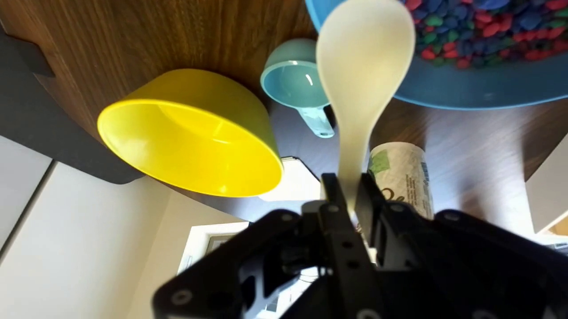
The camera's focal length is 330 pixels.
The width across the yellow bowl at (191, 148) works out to 13.8 centimeters.
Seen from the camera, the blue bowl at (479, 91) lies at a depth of 18.9 centimeters.
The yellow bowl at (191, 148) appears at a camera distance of 39.1 centimeters.
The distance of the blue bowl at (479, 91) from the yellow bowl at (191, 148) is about 30.5 centimeters.
